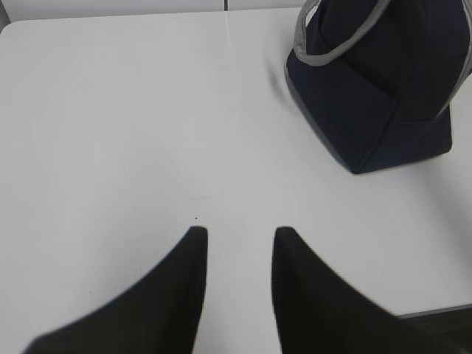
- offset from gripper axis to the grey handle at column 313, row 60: 8.8 cm right and 3.3 cm up
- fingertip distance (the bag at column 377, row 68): 31.5 cm
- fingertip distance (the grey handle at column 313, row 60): 36.4 cm
